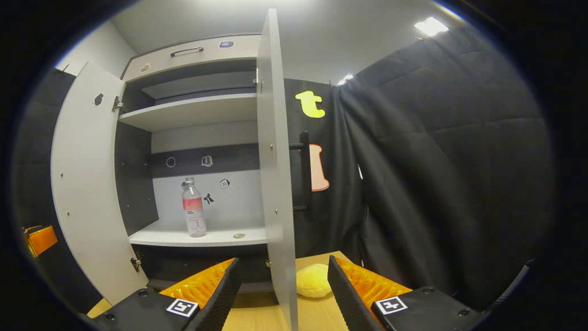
I'm trying to tell which is farther from the camera, pixel (377, 76) or pixel (184, 293).
A. pixel (377, 76) B. pixel (184, 293)

A.

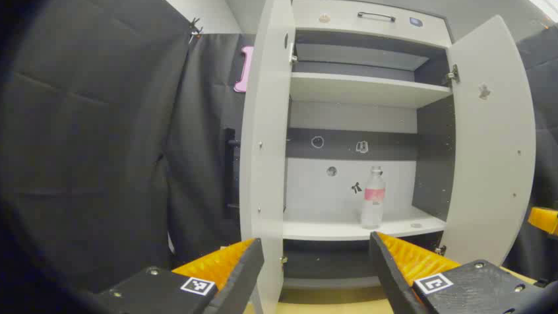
I'm trying to tell which is farther from the camera, pixel (425, 138) or pixel (161, 21).
A. pixel (425, 138) B. pixel (161, 21)

B.

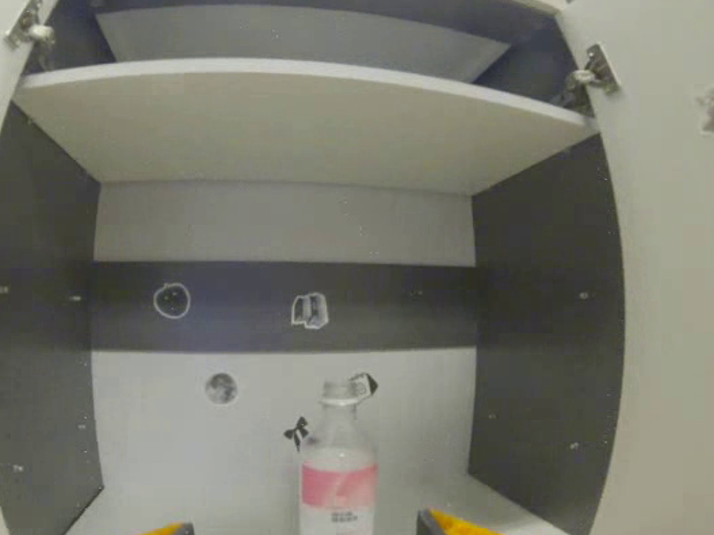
I'm trying to tell which is farther from the camera, pixel (331, 335) or pixel (206, 142).
A. pixel (206, 142) B. pixel (331, 335)

B.

